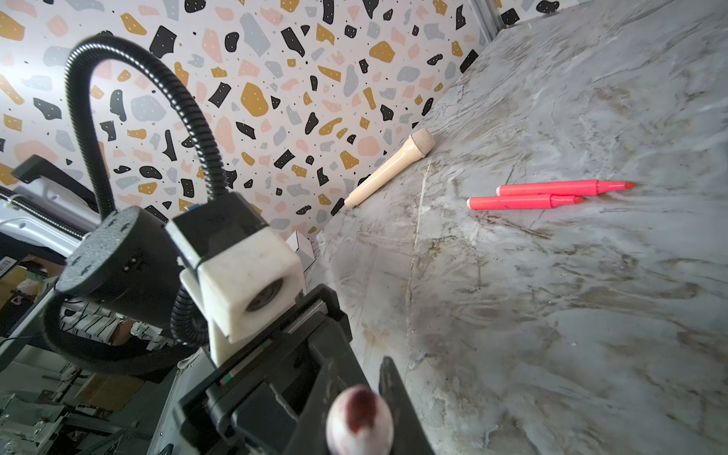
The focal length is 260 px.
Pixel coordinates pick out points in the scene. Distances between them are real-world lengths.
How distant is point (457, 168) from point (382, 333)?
0.897ft

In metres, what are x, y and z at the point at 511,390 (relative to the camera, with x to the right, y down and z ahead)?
(0.128, 0.129, 0.214)

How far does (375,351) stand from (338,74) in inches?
22.27

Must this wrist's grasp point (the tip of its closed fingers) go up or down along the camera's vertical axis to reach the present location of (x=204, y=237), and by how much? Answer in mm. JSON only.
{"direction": "up", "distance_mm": 47}

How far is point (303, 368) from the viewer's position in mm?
146

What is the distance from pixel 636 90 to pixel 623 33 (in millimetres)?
126

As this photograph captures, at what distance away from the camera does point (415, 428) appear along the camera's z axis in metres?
0.064

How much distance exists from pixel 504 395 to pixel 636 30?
46.1 cm

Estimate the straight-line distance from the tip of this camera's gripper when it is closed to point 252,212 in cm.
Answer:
7.2

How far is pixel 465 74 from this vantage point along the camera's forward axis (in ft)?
1.968

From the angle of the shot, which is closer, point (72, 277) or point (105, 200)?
point (72, 277)

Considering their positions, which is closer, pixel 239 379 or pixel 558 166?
pixel 239 379

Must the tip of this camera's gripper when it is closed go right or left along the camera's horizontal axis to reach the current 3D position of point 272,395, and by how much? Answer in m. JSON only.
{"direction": "left", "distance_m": 0.042}

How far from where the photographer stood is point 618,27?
1.175ft

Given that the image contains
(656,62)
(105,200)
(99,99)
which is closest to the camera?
(105,200)

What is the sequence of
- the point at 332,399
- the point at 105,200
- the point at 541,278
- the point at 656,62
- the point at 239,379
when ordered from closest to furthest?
1. the point at 332,399
2. the point at 239,379
3. the point at 105,200
4. the point at 541,278
5. the point at 656,62

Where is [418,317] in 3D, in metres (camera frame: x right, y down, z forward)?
(0.074, 0.105, 0.315)

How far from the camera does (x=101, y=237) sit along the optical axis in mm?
156

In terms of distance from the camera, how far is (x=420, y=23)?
23.96 inches

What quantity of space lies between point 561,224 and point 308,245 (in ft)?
1.634

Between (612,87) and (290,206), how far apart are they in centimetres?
63.8

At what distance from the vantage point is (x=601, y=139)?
283mm

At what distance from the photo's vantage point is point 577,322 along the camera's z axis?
210 millimetres

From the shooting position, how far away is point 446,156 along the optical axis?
46.7 cm

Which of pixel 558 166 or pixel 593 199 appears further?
pixel 558 166

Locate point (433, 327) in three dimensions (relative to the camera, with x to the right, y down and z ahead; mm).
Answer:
(86, 109, 295)

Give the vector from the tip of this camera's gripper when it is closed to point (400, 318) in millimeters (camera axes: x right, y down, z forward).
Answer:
(54, 62, 238)
